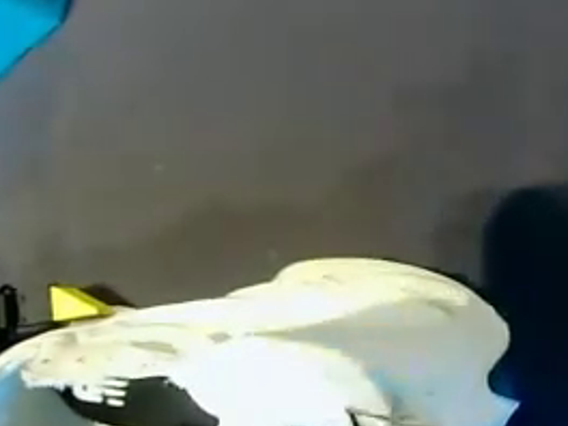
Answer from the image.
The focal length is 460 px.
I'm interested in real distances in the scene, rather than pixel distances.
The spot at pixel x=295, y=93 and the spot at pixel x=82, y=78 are 0.198 meters apart.
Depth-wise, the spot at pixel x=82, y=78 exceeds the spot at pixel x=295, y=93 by 0.089 meters.
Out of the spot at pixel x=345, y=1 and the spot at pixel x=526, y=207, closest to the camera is the spot at pixel x=526, y=207.
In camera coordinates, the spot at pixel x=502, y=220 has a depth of 0.187 meters.
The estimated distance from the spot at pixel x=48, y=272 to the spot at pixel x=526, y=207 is 0.336 meters.
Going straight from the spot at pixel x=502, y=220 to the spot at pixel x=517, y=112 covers 0.053 meters.
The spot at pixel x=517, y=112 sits 0.188 meters from the camera.
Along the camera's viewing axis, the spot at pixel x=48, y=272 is 0.329 meters out.
